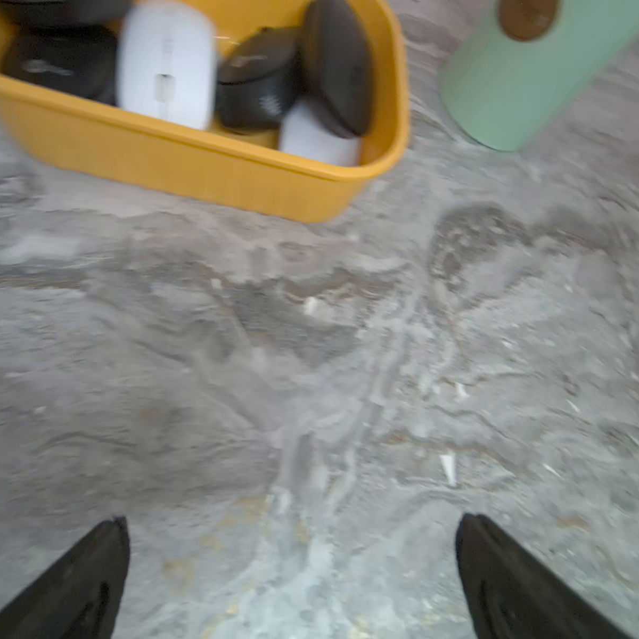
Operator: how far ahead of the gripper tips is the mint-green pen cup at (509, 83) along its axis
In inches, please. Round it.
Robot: Approx. 11 in.
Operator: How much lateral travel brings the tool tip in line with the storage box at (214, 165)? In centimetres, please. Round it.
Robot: Roughly 4 cm to the left for the storage box at (214, 165).
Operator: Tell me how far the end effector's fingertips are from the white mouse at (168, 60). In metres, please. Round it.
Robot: Distance is 0.22 m.
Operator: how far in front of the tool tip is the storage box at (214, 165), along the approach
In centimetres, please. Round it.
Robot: 15 cm more.
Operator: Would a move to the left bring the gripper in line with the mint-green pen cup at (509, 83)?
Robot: No
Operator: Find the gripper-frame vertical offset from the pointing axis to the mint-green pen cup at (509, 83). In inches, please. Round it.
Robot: For the arm to point straight at the mint-green pen cup at (509, 83), its up/down shift in the gripper's own frame is 5 in up.
